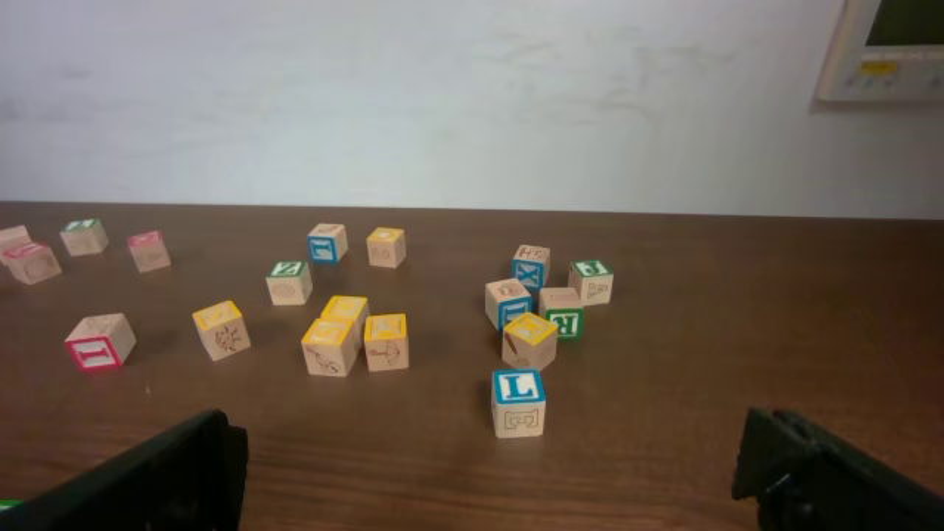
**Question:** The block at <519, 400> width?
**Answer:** 33 mm

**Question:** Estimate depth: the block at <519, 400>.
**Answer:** 295 mm, roughly.

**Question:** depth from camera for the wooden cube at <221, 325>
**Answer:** It's roughly 372 mm from the lens.

